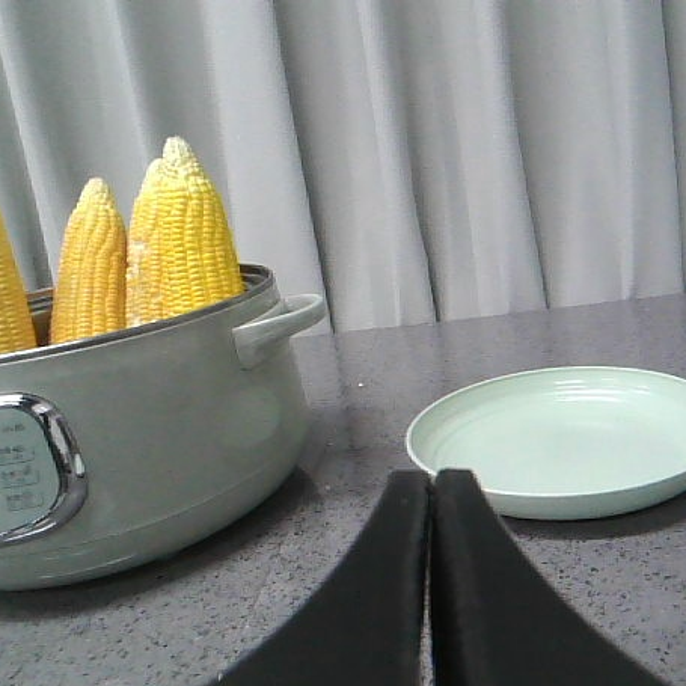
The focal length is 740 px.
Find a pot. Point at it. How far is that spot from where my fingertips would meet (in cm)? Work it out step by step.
Where the fingertips would meet: pixel (432, 525), depth ≈ 12.0 cm
Pot: pixel (106, 451), depth ≈ 37.0 cm
Forward = object depth − fingertip depth = 37.0 − 12.0 = 25.0 cm
Right of the fingertips ≈ -16.1 cm
Down from the fingertips ≈ 2.5 cm
Straight-line distance = √(forward² + right² + down²) = √(25.0² + (-16.1)² + 2.5²) = 29.8 cm
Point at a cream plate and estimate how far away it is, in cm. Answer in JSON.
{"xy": [561, 444], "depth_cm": 48.6}
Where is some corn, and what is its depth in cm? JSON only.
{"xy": [89, 293], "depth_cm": 51.6}
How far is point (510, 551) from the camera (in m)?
0.09
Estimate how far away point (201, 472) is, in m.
0.40
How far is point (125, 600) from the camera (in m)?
0.39
